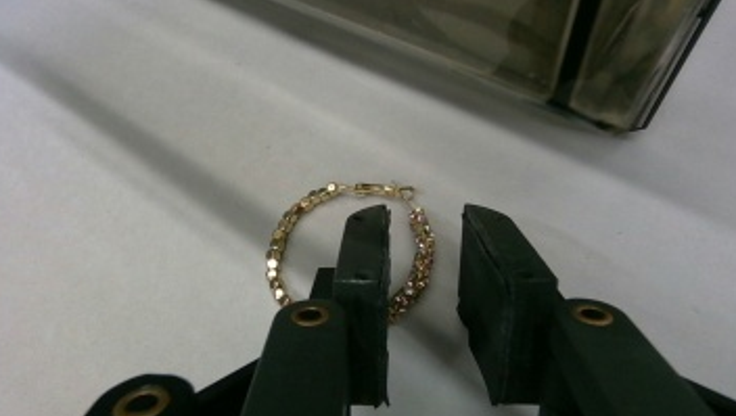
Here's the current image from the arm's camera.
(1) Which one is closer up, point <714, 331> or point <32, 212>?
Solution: point <714, 331>
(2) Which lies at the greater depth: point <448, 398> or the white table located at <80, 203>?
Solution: the white table located at <80, 203>
